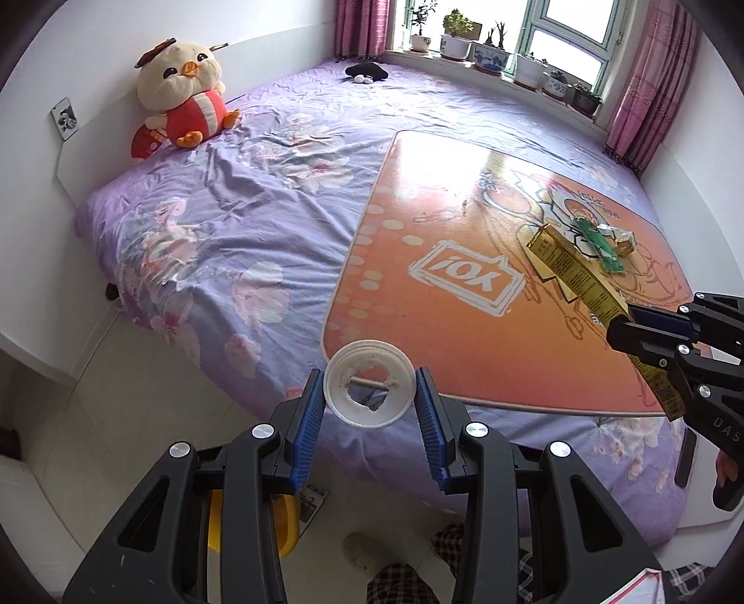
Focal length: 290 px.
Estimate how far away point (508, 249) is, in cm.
24.2
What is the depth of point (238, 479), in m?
0.056
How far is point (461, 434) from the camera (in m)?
0.077
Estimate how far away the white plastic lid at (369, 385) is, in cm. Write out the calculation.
Actual span ≈ 4.1 cm
Endpoints: (369, 340), (369, 429)
Apparent span = 429 - 340 = 89 px
Depth = focal length · actual span / apparent span = 290 · 4.1 / 89 = 13.4 cm
